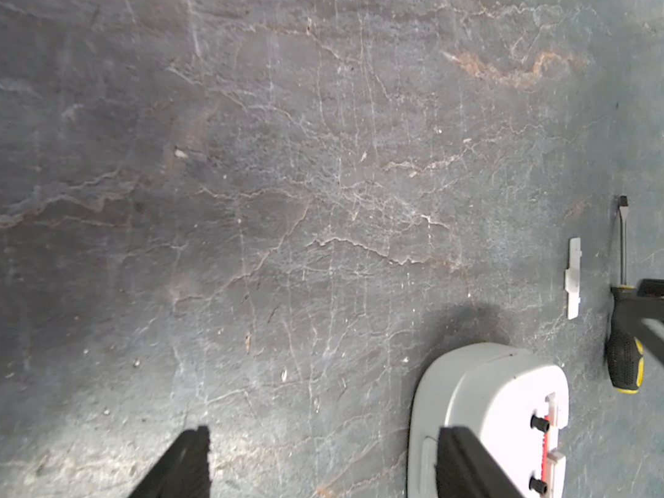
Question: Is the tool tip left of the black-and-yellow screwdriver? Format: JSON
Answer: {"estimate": true}

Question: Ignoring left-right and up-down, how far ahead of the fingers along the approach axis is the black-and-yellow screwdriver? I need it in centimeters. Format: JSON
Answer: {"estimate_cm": 19.7}

